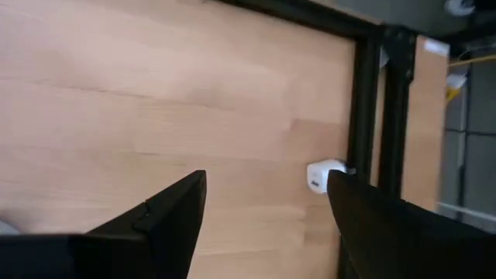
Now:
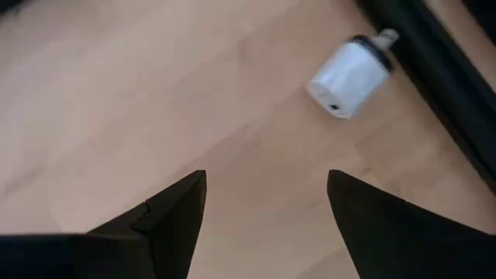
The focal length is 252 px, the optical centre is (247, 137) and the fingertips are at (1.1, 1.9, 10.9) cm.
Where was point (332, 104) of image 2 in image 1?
[315, 181]
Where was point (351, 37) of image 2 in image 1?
[338, 158]
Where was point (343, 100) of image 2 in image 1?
[324, 184]
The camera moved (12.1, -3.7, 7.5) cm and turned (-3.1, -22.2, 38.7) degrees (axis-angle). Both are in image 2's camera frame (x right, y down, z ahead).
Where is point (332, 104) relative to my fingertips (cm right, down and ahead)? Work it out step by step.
Match in image 1: (315, 181)
Lens distortion: small
Corrected for the turn = (315, 181) rotated by (3.1, 22.2, -38.7) degrees = (442, 76)
Shift in x = 442 - 332 = 110 px
Pixels from centre = 442 - 247 = 195 px
Depth = (focal length * move right - pixels from centre * move ahead) / shift = (252 * 12.1 - 195 * 7.5) / 110 = (3049.2 - 1462.5) / 110 = 1586.7 / 110 = 14.4 cm
Right of the camera = (x - centre x) * depth / focal length = (332 - 247) * 14.4 / 252 = 4.9 cm
Down from the camera = (y - centre y) * depth / focal length = (104 - 137) * 14.4 / 252 = -1.9 cm
Offset = (right, down, depth) - fingertips = (4.9, -1.9, 14.4) - (1.1, 1.9, 10.9) = (3.8, -3.8, 3.5) cm
Would closing now pinch that exact spot? no
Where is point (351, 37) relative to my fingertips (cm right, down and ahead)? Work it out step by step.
Match in image 1: (338, 158)
Lens distortion: small
Corrected for the turn = (338, 158) rotated by (3.1, 22.2, -38.7) degrees = (452, 33)
Shift in x = 452 - 351 = 101 px
Pixels from centre = 452 - 247 = 205 px
Depth = (focal length * move right - pixels from centre * move ahead) / shift = (252 * 12.1 - 205 * 7.5) / 101 = (3049.2 - 1537.5) / 101 = 1511.7 / 101 = 15.0 cm
Right of the camera = (x - centre x) * depth / focal length = (351 - 247) * 15.0 / 252 = 6.2 cm
Down from the camera = (y - centre y) * depth / focal length = (37 - 137) * 15.0 / 252 = -6.0 cm
Offset = (right, down, depth) - fingertips = (6.2, -6.0, 15.0) - (1.1, 1.9, 10.9) = (5.1, -7.9, 4.1) cm
Would closing now pinch that exact spot? no
